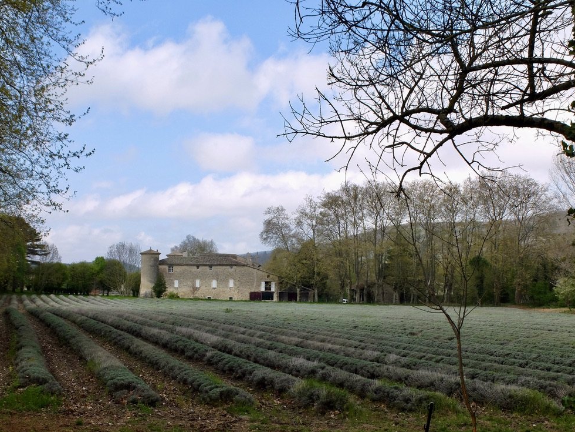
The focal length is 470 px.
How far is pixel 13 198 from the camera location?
1247 centimetres

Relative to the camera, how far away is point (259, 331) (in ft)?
57.7

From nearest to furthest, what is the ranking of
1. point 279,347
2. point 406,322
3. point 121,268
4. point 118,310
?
point 279,347 → point 406,322 → point 118,310 → point 121,268

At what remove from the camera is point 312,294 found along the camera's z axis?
63127mm

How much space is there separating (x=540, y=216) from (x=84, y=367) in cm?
4456

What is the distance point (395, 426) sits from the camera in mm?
7192

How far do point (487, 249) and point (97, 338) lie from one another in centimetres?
3855

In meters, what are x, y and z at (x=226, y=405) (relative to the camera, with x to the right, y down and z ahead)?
(-1.08, 3.34, 8.32)

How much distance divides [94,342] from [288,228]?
45852mm

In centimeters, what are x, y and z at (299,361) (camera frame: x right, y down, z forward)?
(28, 343, 1110)

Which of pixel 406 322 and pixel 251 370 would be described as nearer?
pixel 251 370

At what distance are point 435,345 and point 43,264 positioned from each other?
65704mm

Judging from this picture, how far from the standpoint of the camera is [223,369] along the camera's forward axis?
11.5 m

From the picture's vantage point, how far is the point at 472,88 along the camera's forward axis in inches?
186

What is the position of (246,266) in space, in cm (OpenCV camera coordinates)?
(-549, 671, 6268)

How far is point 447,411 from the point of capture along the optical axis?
8052mm

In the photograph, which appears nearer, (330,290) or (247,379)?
(247,379)

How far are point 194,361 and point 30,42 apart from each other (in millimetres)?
8559

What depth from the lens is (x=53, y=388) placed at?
868cm

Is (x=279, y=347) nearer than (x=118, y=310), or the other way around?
(x=279, y=347)

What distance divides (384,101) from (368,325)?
18.6m

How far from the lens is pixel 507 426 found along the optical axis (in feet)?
23.8

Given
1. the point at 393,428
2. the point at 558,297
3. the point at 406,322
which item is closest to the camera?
the point at 393,428
